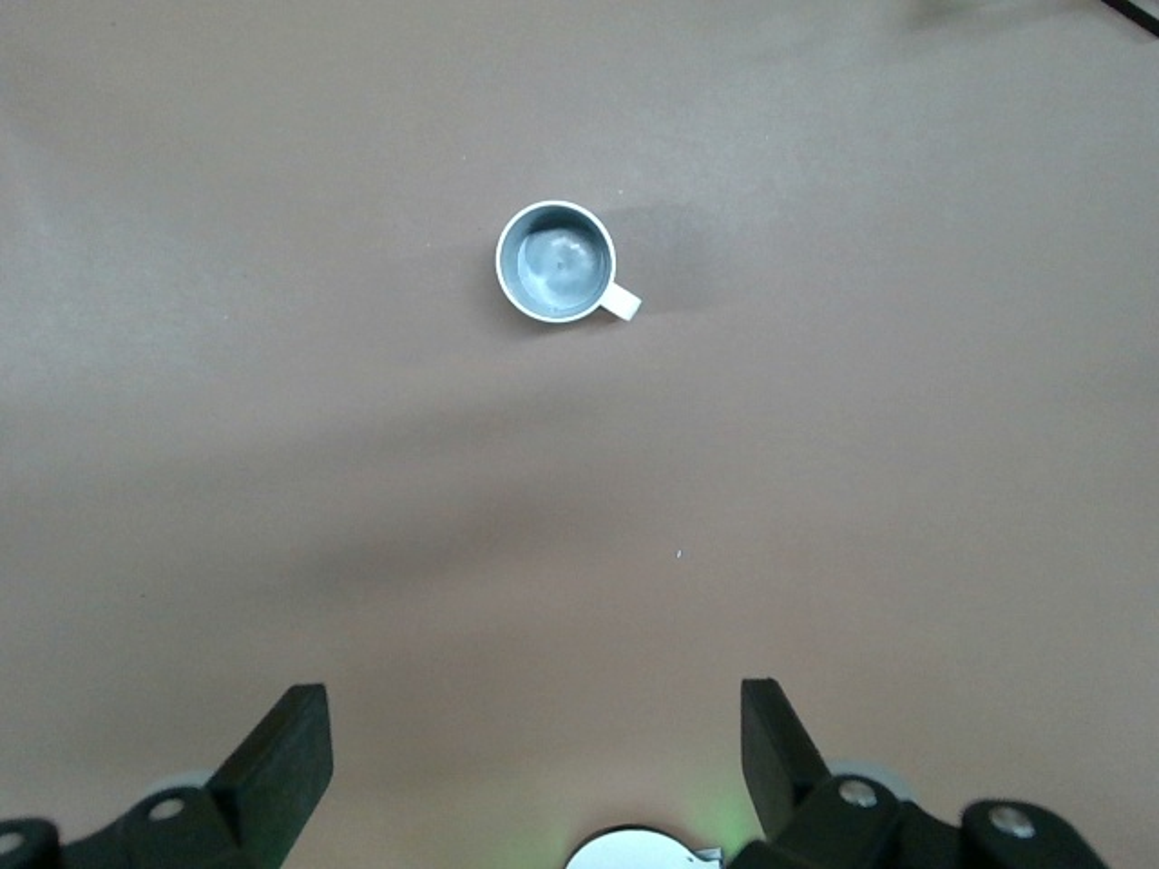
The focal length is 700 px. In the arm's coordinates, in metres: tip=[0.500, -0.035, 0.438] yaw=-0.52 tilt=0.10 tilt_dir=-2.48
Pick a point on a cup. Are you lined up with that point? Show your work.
Cup: at (553, 252)
Where the gripper would land: (586, 399)
Offset right in the image: about -0.025 m
Offset up in the image: about 0.120 m
Image right, in the arm's axes = (cos(yaw), sin(yaw)) = (cos(-0.52), sin(-0.52)) = (0.868, -0.497)
Image up, in the arm's axes = (-sin(yaw), cos(yaw)) = (0.497, 0.868)
Move = offset right * image right + offset up * image up = -0.025 * (0.868, -0.497) + 0.120 * (0.497, 0.868) = (0.038, 0.117) m
New position = tip + move = (0.500, -0.035) + (0.038, 0.117) = (0.538, 0.082) m
Distance to move = sqrt(0.038^2 + 0.117^2) = 0.123 m
Lined up (within 0.02 m)? 0.123 >= 0.02, so no
